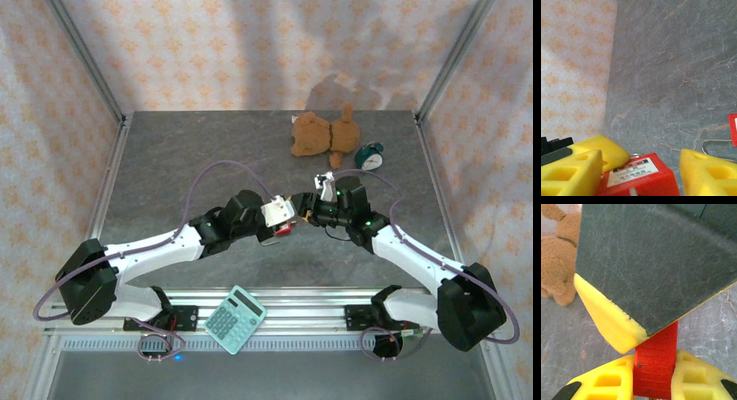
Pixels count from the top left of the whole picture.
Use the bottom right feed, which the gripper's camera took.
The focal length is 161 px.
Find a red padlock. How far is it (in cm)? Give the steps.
Location: (655, 361)
Edge pixels: (634, 356), (675, 360)
Apparent span = sqrt((675 - 634)**2 + (360 - 356)**2) = 41 px
True span ~ 1.9 cm
Distance from the camera = focal length * true span / apparent span = 161 * 1.9 / 41 = 7.5 cm
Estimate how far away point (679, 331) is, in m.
0.265
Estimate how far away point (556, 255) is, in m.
0.329
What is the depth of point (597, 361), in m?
0.288
